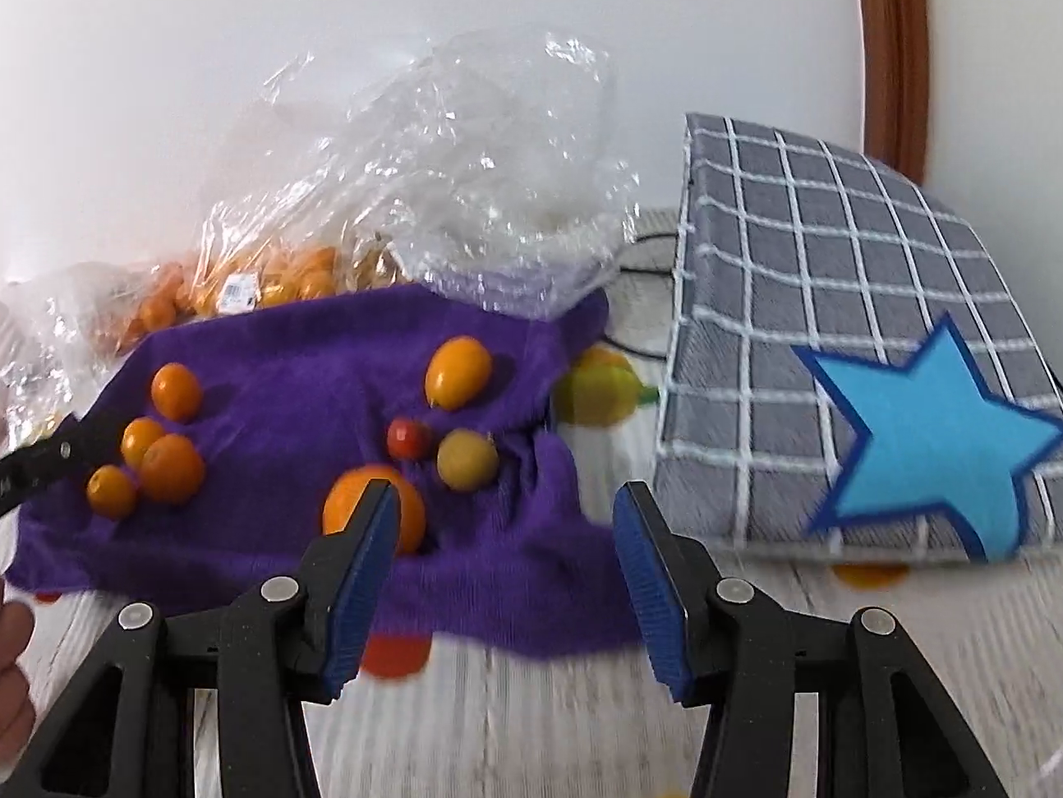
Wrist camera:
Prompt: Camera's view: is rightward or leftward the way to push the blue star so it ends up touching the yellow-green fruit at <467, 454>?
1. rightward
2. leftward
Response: 2

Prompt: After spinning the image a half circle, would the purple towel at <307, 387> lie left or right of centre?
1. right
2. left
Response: 1

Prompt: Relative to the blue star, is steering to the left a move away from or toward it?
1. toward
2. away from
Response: 2

